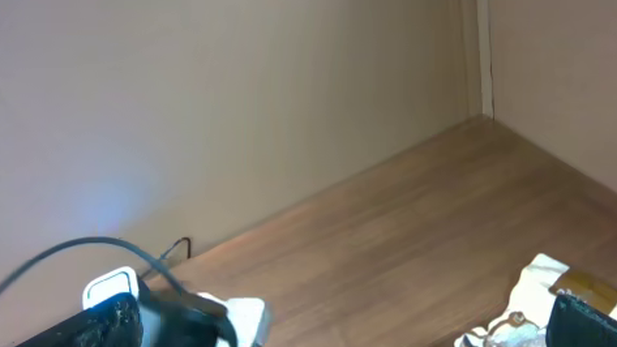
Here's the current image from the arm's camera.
Query: Give me the range from the camera to the packet at (519, 330). I need it in cm. Return JSON.
Result: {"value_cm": 50.8}
Query: farther from camera: pixel (397, 209) or pixel (166, 26)? Return JSON.
Result: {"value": "pixel (397, 209)"}
Query: Tell me the distance from the camera to pixel (232, 94). I need it in cm. Return JSON.
Result: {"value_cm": 70.7}
